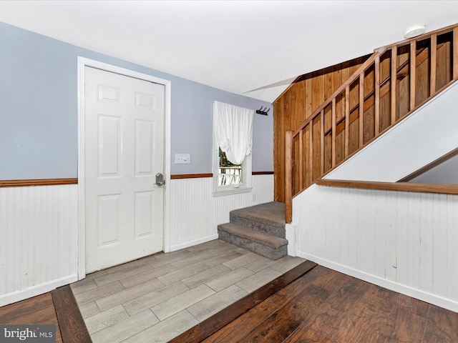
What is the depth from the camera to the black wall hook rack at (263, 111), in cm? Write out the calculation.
Opposite edges: (255, 110), (268, 113)
Actual span across the line of sight ≈ 24.9 cm
Apparent span = √((268 - 255)² + (113 - 110)²) = 13 px
Focal length ≈ 220 px
Depth = focal length × actual span / apparent span = 220 × 24.9 / 13 = 421.4 cm
